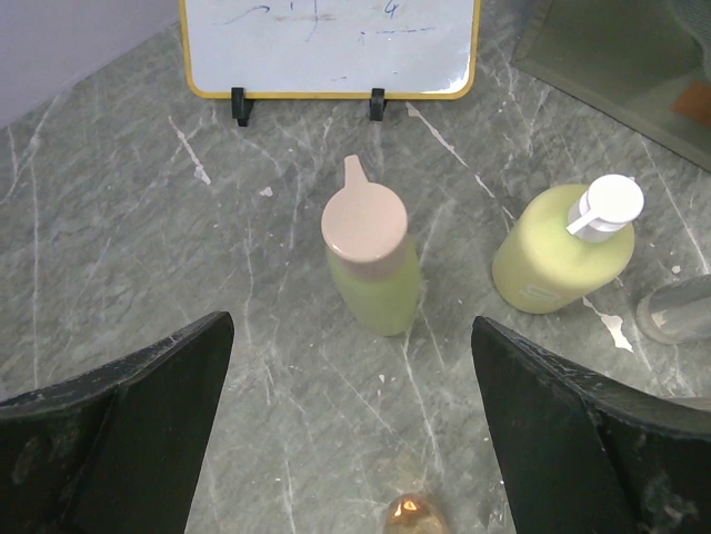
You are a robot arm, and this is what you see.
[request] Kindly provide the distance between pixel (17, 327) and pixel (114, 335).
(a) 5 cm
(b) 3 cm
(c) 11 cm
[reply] c
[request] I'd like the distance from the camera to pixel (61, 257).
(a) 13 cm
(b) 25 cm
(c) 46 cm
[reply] c
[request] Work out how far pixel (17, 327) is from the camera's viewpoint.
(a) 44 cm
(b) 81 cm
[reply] a
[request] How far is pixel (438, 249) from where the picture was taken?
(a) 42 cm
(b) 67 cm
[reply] a
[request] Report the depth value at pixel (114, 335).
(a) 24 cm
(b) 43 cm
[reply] b
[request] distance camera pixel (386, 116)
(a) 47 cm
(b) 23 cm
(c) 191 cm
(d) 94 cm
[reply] a
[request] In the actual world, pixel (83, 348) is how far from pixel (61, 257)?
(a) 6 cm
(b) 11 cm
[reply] b
